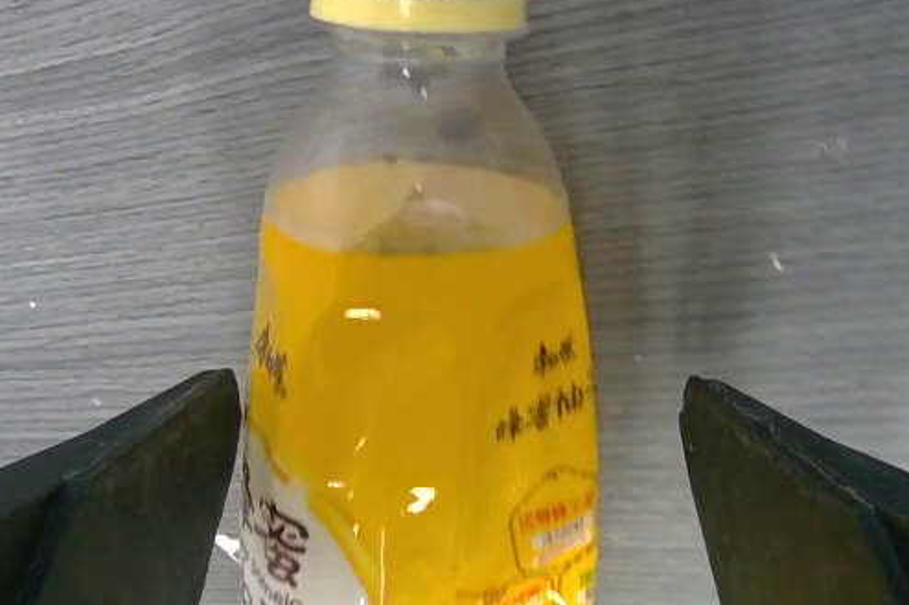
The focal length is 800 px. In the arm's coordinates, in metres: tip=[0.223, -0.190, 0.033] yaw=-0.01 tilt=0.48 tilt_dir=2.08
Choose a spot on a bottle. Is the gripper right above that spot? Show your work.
Bottle: pixel (420, 548)
Going straight down, the gripper lands at: (454, 395)
Offset right in the picture ≈ 0.004 m
Offset up in the picture ≈ -0.004 m
Picture right, in the arm's axes = (cos(yaw), sin(yaw)) = (cos(-0.01), sin(-0.01)) = (1.000, -0.010)
Picture up, in the arm's axes = (-sin(yaw), cos(yaw)) = (0.010, 1.000)
Move = offset right * picture right + offset up * picture up = 0.004 * (1.000, -0.010) + (-0.004) * (0.010, 1.000) = (0.004, -0.004) m
New position = tip + move = (0.223, -0.190) + (0.004, -0.004) = (0.227, -0.194) m
Length of the move = sqrt(0.004^2 + (-0.004)^2) = 0.006 m
Lined up (within 0.02 m)? 0.006 < 0.02, so yes
